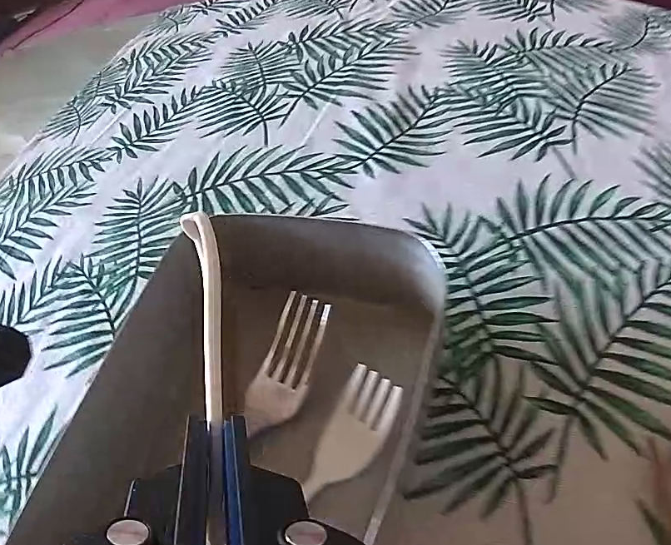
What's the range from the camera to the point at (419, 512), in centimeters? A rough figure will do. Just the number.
18

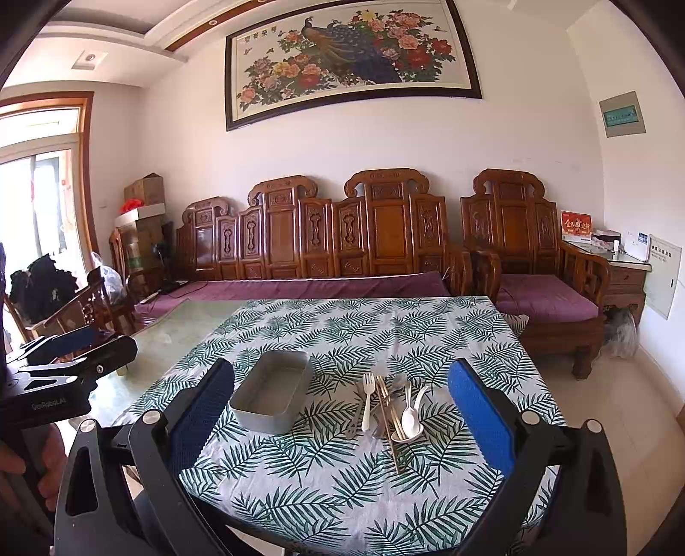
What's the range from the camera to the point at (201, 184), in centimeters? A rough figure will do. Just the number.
182

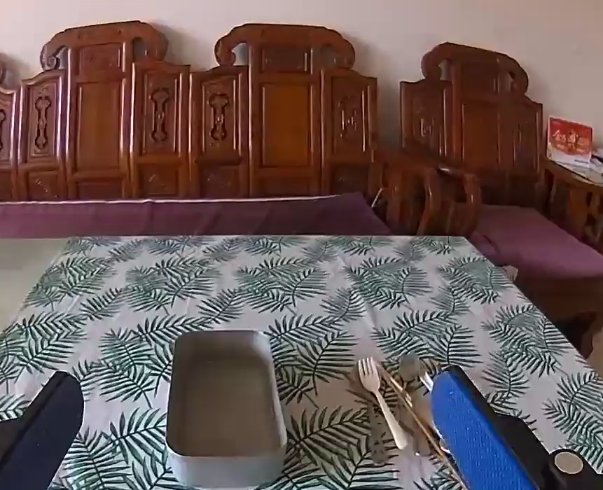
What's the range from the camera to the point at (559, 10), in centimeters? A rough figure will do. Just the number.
155

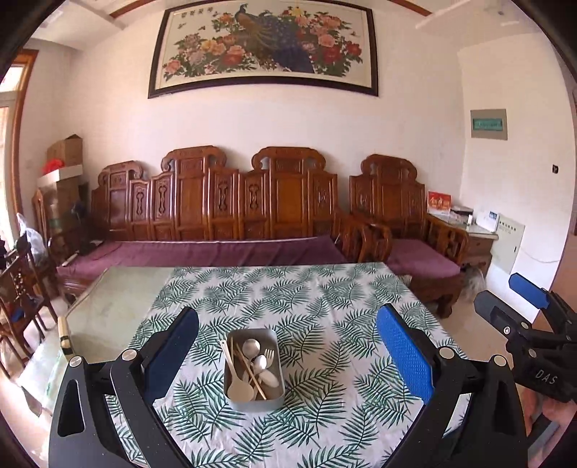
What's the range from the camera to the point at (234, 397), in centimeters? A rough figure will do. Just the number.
36

